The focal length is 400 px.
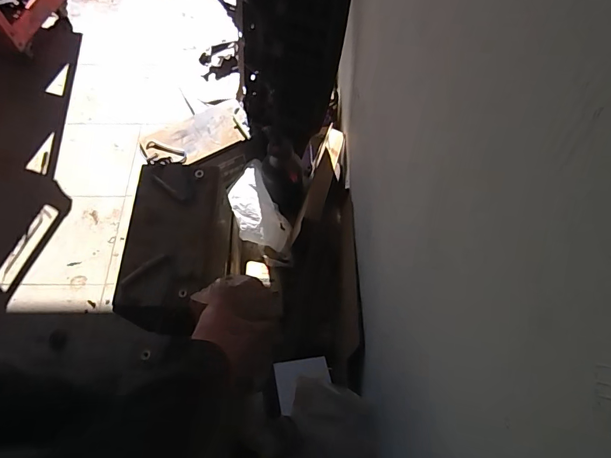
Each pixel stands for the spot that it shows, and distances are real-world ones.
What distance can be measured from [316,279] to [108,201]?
0.74 m

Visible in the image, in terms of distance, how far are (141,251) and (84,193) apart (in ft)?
2.23

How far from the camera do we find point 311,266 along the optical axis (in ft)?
3.75

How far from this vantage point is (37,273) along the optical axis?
3.964 feet

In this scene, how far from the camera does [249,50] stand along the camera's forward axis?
1.16 metres

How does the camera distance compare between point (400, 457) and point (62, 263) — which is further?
point (62, 263)

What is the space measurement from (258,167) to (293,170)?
6.94 inches

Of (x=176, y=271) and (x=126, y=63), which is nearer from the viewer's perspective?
(x=176, y=271)

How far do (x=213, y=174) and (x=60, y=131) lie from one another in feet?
3.14

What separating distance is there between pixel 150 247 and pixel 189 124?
0.53 metres

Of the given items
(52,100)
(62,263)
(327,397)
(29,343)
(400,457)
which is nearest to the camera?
(400,457)

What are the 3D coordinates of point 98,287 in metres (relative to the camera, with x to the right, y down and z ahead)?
(-0.610, 0.172, 1.192)

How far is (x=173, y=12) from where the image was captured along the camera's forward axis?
1696 millimetres

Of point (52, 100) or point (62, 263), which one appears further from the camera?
point (52, 100)

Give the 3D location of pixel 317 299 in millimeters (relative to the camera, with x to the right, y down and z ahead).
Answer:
(33, 194, 1111)

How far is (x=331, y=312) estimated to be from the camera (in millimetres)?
1082

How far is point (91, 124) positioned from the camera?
1.47m

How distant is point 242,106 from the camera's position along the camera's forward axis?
1.24 meters

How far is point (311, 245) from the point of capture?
1.15 metres

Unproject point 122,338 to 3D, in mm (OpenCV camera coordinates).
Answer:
(-510, 305, 1125)

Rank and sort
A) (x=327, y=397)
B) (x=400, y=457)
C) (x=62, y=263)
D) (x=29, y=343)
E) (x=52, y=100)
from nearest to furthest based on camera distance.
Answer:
(x=400, y=457) → (x=327, y=397) → (x=29, y=343) → (x=62, y=263) → (x=52, y=100)

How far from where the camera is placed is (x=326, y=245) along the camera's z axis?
3.716 feet

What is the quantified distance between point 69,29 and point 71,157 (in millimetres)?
642
